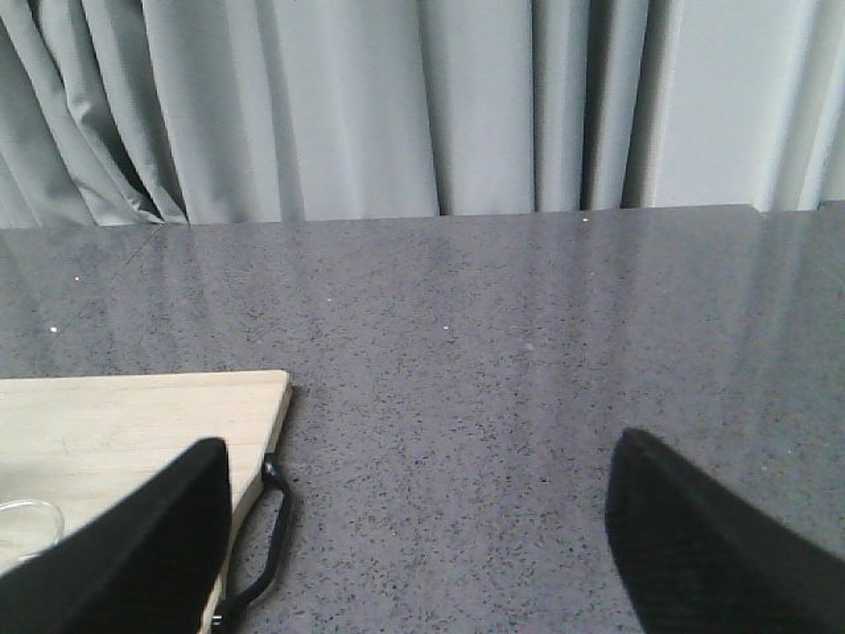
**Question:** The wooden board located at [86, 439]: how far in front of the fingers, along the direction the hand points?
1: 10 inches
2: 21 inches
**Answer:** 1

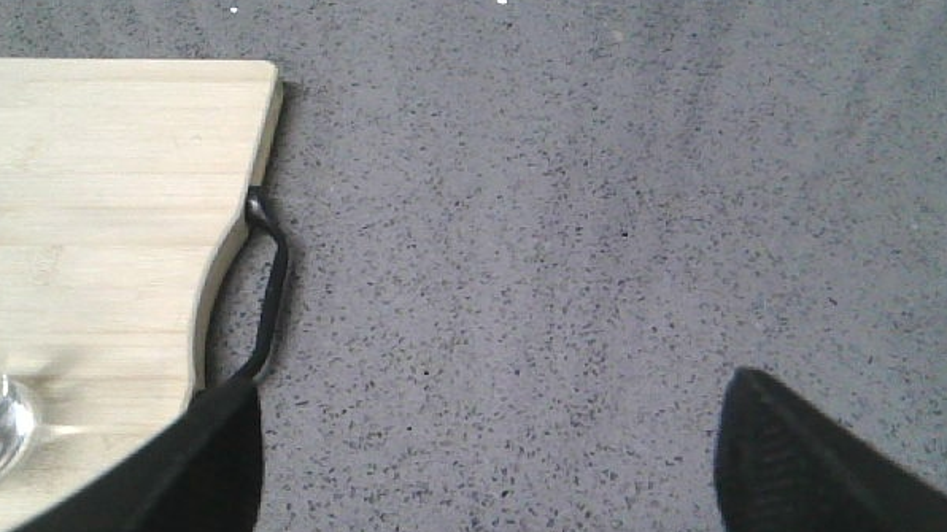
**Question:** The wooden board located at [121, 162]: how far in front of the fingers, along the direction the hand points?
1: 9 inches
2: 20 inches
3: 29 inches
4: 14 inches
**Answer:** 1

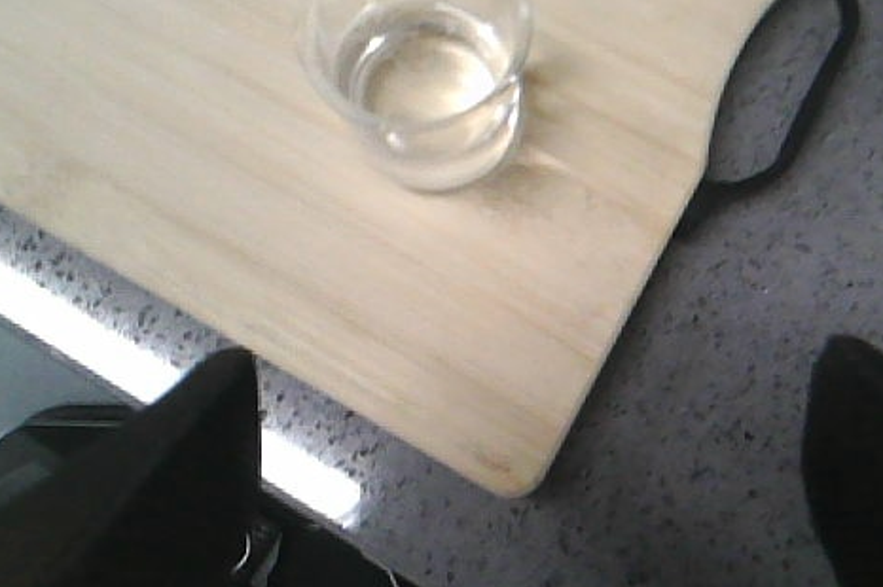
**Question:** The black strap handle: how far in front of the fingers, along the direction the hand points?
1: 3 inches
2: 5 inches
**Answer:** 2

